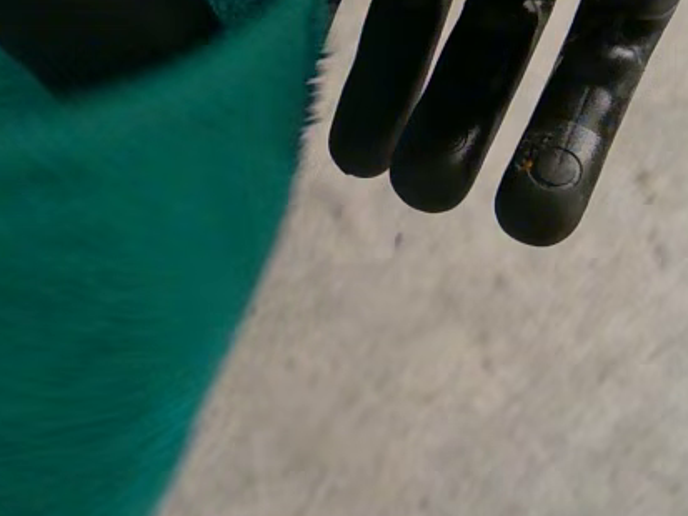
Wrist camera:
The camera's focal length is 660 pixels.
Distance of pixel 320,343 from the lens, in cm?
The depth is 60.1 centimetres.
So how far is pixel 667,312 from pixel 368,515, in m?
They're about 0.351 metres apart.
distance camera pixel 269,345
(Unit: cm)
The depth is 59.3 centimetres.
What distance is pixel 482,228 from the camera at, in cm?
62.7 centimetres, roughly.
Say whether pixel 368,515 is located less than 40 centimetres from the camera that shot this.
Nope.
